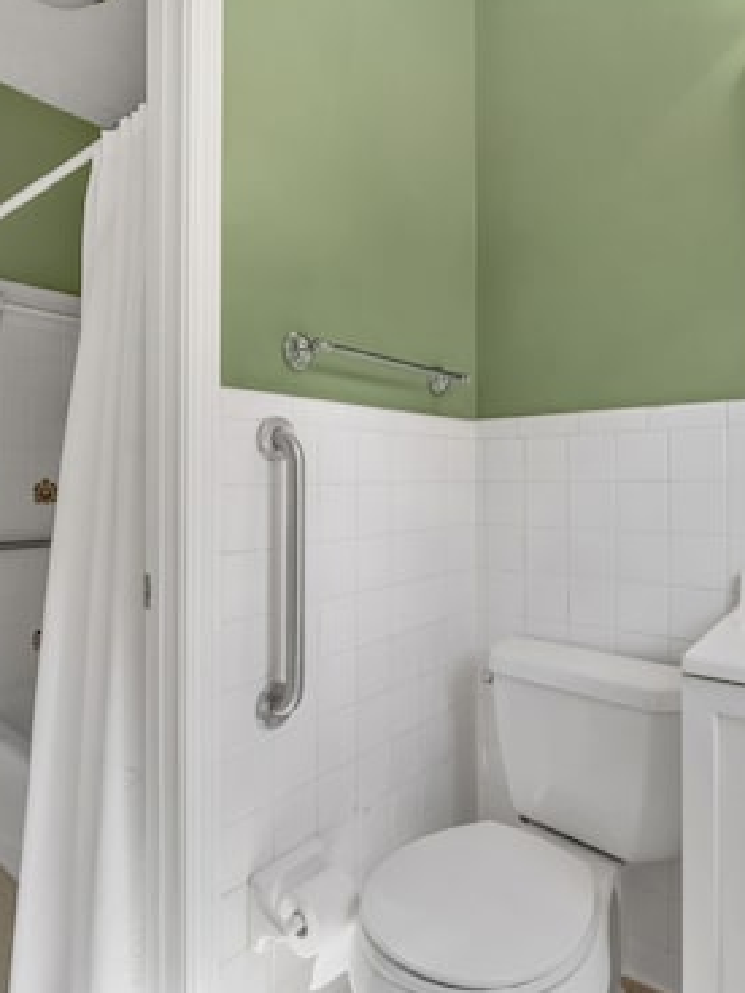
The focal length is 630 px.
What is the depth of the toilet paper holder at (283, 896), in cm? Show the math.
Edge pixels: (298, 842), (298, 941)
Physical size ≈ 17.9 cm
Size in the image = 941 − 842 = 99 px
Depth = focal length × physical size ÷ size in the image = 630 × 17.9 ÷ 99 = 113.9 cm
